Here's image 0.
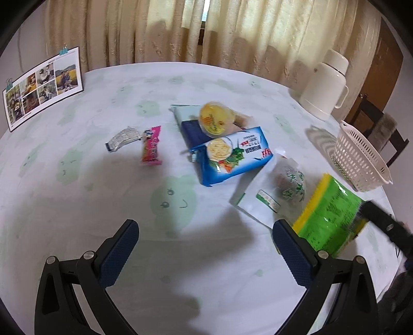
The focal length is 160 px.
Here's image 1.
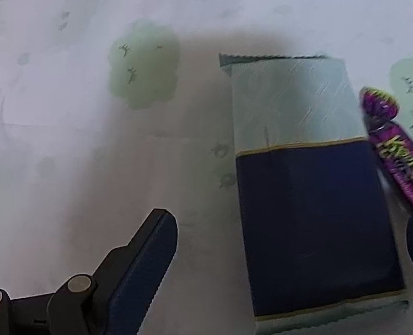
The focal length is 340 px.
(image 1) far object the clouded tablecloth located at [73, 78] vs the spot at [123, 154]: the clouded tablecloth located at [73, 78]
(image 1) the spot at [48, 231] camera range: 5.7 inches
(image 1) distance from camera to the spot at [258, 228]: 4.5 inches
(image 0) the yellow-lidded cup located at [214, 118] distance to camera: 7.0 inches
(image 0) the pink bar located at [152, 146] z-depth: 6.8 inches
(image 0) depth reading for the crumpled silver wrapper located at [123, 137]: 7.0 inches
